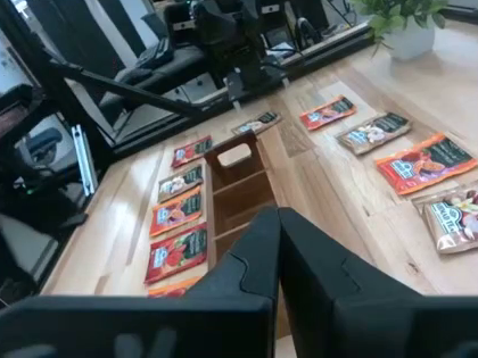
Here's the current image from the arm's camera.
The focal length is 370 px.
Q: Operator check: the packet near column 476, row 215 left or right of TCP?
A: Right, I think.
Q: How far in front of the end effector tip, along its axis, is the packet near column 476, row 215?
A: 15.7 cm or so.
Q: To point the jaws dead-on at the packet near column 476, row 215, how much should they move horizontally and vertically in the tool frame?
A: Move the gripper 17.2 cm right and 8.8 cm down.
